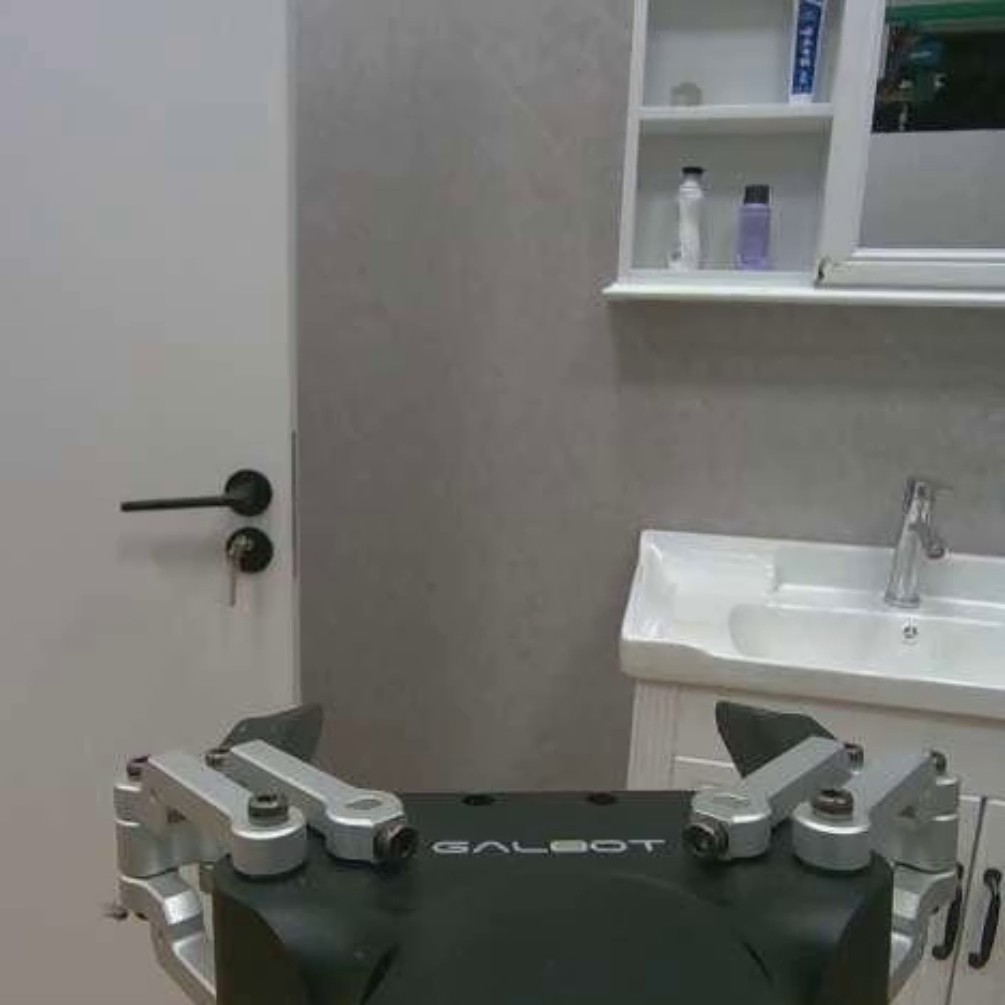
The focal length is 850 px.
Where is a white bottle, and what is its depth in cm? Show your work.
Pixel: (684, 258)
Endpoints: (685, 271), (698, 169)
Size in the image = sqrt((698 - 685)**2 + (271 - 169)**2) = 103 px
Physical size ~ 14.8 cm
Distance from the camera = focal length * physical size / size in the image = 850 * 14.8 / 103 = 122.1 cm
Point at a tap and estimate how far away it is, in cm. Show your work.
Pixel: (918, 541)
Endpoints: (908, 607), (933, 483)
Size in the image = sqrt((933 - 908)**2 + (607 - 483)**2) = 126 px
Physical size ~ 19.0 cm
Distance from the camera = focal length * physical size / size in the image = 850 * 19.0 / 126 = 128.2 cm
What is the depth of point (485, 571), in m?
1.494
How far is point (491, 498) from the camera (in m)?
1.465
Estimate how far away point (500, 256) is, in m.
1.382
